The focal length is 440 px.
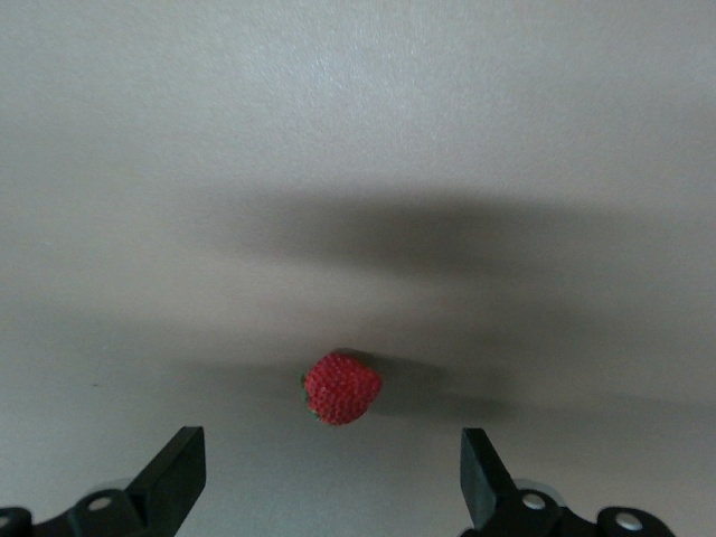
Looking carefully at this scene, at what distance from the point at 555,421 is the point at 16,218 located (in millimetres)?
270

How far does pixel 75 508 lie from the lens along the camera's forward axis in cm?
10.2

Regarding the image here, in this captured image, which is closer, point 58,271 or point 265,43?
point 265,43

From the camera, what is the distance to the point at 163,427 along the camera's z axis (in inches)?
8.79

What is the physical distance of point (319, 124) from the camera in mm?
177

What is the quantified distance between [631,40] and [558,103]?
0.033 metres

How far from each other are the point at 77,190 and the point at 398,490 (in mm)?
212

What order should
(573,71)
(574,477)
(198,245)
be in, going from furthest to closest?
(574,477), (198,245), (573,71)

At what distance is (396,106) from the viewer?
173 mm

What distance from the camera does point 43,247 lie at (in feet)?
0.652

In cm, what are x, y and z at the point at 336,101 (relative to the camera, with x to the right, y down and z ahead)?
(-1.0, -6.9, 17.4)

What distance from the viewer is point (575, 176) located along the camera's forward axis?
0.580 feet

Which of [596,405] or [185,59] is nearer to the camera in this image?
[185,59]

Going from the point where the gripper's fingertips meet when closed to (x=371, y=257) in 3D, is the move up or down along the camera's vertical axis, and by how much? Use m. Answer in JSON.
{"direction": "up", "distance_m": 0.069}

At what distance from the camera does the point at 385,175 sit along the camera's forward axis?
0.181m

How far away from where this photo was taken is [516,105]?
17.1 centimetres

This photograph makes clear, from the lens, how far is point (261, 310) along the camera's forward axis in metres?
0.202

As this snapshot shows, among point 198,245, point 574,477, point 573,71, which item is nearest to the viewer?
point 573,71

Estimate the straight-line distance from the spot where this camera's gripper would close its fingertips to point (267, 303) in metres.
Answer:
0.069

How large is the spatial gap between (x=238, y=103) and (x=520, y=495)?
0.168m

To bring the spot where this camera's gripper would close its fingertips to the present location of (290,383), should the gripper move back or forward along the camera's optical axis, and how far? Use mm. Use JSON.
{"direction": "forward", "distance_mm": 47}

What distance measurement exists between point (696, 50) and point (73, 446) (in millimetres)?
338

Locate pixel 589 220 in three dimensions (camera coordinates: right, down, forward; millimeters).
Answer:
(96, -22, 182)

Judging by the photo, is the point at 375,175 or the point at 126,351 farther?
the point at 126,351

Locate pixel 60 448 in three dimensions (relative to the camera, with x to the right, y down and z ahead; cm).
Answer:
(-16.1, 9.4, 23.1)

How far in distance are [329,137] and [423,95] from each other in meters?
0.041

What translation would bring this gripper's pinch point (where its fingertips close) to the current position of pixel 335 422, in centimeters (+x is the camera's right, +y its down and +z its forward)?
(-0.1, 0.3, 2.5)
